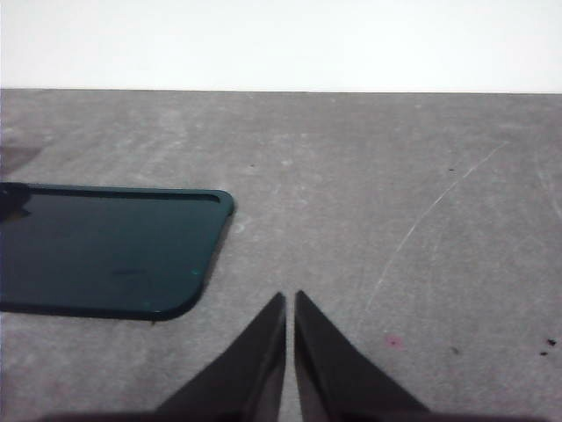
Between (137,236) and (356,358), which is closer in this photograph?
(356,358)

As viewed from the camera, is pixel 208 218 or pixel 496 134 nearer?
pixel 208 218

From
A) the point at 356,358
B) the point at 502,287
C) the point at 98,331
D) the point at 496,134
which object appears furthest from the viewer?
the point at 496,134

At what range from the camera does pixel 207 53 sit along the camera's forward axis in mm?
673

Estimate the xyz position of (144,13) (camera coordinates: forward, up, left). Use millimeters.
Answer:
(651, 321, 235)

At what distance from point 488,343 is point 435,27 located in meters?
0.528

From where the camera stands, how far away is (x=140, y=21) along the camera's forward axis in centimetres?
65.8

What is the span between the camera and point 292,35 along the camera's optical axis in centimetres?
64.4

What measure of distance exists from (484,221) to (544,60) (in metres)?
0.423

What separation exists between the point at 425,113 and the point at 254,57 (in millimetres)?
295

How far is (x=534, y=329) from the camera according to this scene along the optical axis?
257mm

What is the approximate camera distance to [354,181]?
42.4 centimetres

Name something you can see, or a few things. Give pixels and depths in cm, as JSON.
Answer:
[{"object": "black tray", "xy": [106, 251], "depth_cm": 32.9}]

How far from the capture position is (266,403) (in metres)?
0.086

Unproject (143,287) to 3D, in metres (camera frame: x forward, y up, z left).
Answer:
(0.290, -0.057, 0.105)

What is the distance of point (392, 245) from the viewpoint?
332 mm

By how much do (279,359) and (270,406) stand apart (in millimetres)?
12

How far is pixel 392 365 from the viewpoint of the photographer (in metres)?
0.237
